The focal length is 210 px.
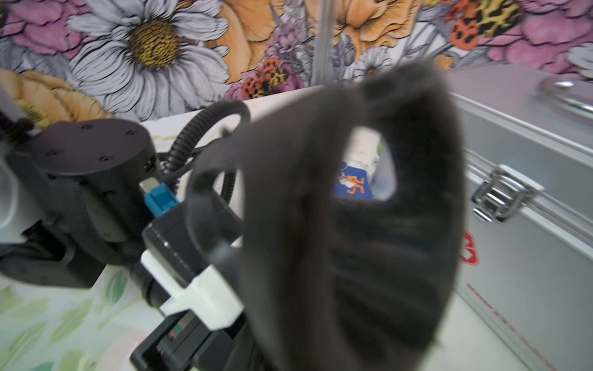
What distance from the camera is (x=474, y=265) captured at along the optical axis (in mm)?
195

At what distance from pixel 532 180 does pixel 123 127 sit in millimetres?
292

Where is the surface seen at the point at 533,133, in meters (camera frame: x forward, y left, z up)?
(0.143, -0.167, 0.039)

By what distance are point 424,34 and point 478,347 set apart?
0.480 meters

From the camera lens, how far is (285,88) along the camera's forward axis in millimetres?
655

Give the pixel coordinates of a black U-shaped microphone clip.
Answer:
[337,224]

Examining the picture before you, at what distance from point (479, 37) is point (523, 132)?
0.308 metres

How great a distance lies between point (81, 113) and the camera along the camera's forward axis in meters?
0.451

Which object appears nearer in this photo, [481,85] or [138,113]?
[481,85]

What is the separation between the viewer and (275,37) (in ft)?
1.823

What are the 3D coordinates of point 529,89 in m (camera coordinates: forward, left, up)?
(0.191, -0.219, 0.090)

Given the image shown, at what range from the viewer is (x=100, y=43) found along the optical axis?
40.6cm

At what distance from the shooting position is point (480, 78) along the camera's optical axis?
0.207 metres

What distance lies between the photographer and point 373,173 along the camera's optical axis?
0.972 feet

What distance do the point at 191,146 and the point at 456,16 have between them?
48.4cm

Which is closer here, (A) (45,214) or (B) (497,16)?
(A) (45,214)

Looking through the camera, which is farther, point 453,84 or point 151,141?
point 453,84

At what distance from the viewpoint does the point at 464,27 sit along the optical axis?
0.348m
